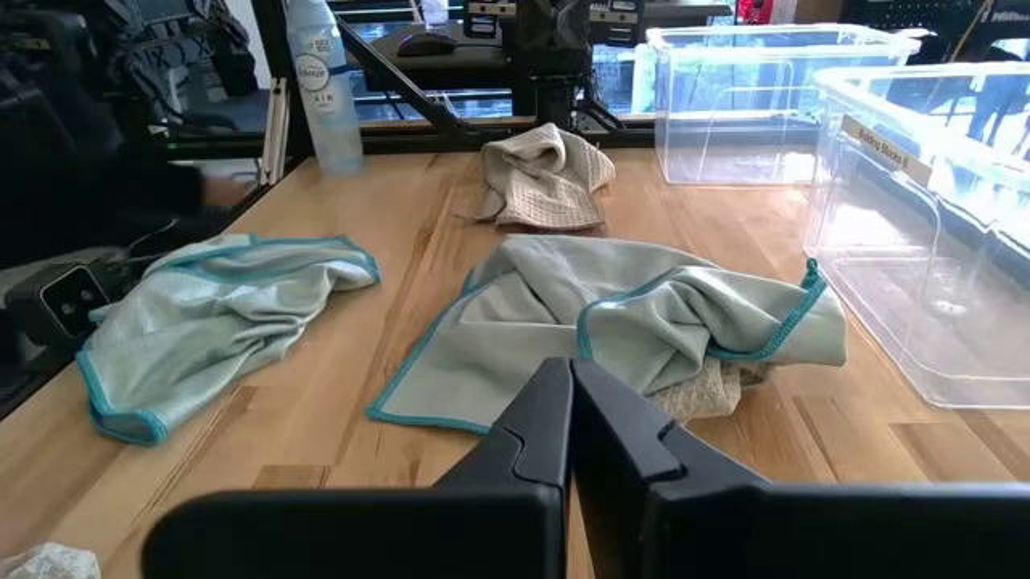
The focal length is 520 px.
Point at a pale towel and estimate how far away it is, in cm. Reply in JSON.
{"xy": [544, 168], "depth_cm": 60.5}
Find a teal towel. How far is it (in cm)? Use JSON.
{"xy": [213, 316], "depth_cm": 37.2}
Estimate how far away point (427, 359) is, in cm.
36.1
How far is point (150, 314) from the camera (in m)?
0.36
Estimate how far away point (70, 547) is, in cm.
25.1
